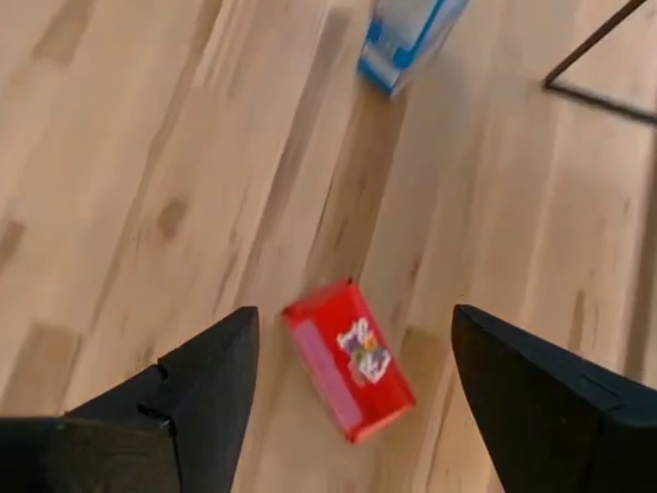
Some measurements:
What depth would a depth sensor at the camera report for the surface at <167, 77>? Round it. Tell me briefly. Depth: 36 centimeters.
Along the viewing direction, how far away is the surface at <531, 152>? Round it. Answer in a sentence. I'd estimate 39 centimeters.
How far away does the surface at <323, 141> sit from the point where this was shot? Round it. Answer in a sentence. It's about 37 centimeters away.
